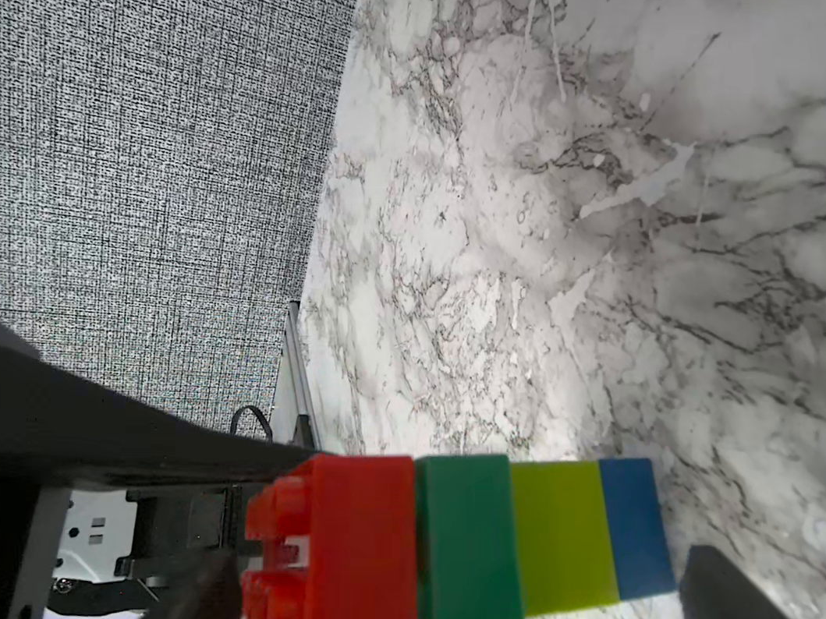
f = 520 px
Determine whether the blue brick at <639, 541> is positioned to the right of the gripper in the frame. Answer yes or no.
Yes.
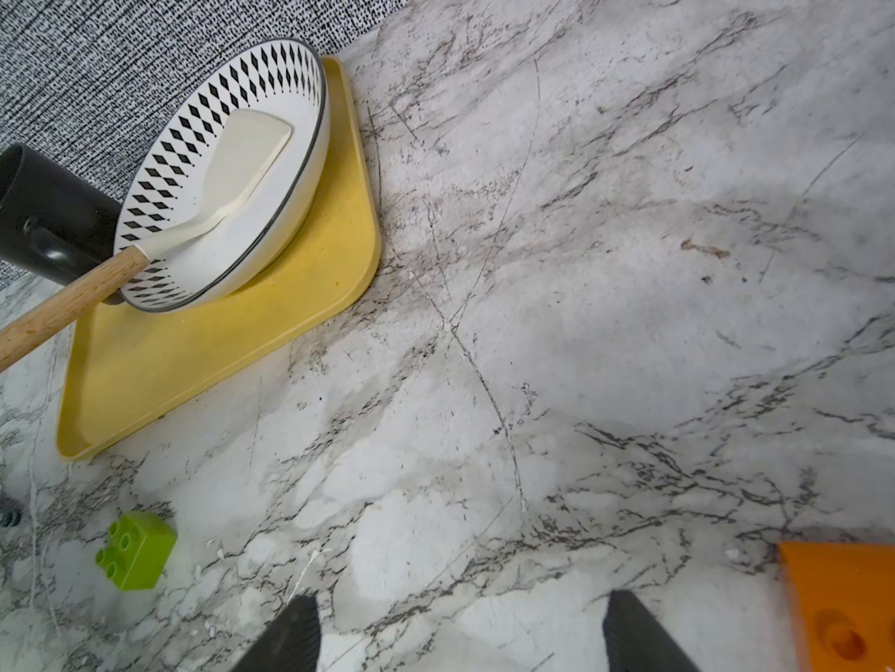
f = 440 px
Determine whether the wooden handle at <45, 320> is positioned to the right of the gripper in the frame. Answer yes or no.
No.
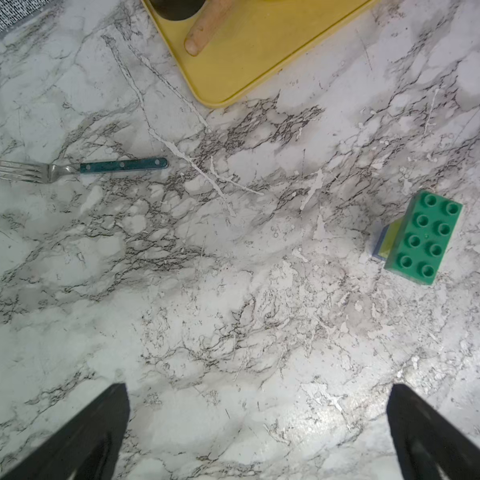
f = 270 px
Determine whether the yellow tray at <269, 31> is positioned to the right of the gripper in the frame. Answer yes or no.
Yes.
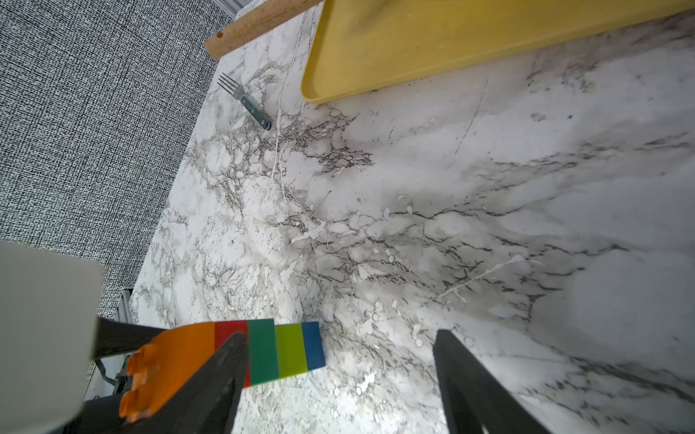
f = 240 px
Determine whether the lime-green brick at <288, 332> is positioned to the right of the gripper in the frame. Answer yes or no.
No.
